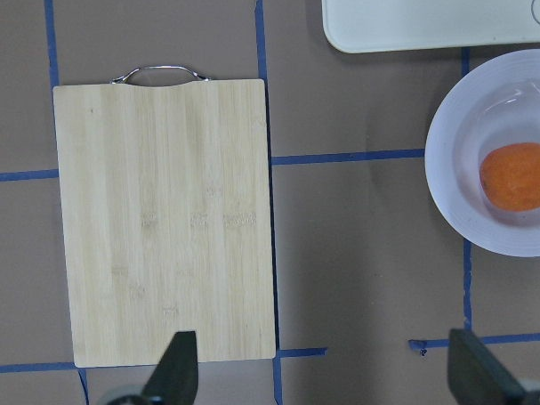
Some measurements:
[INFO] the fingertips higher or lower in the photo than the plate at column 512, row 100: lower
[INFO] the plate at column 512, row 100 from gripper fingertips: 0.43m
